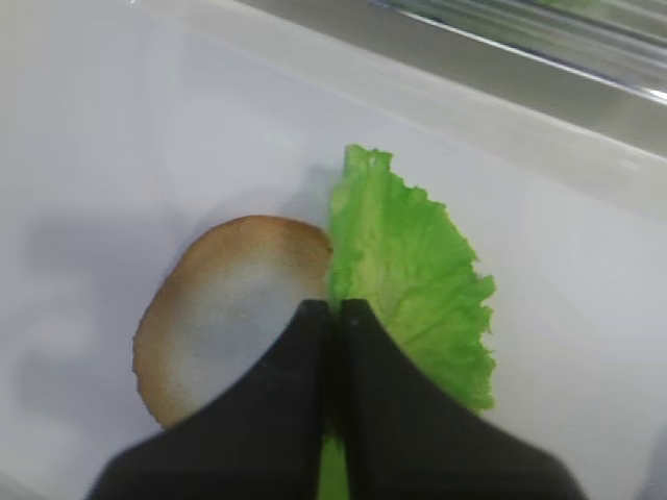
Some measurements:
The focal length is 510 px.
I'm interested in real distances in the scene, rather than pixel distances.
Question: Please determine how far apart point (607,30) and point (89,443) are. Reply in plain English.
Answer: About 9.7 inches, straight-line.

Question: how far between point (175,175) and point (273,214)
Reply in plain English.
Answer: approx 1.8 inches

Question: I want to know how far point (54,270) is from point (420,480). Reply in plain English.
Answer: Roughly 8.4 inches.

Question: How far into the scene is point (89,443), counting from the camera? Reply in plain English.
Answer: About 8.5 inches.

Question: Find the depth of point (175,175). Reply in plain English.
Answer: Looks like 8.4 inches.

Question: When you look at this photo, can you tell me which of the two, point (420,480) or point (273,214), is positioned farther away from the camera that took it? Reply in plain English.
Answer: It would be point (273,214).

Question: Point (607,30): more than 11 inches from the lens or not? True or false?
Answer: false

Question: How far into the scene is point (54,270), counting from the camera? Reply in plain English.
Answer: The camera is 8.7 inches from point (54,270).

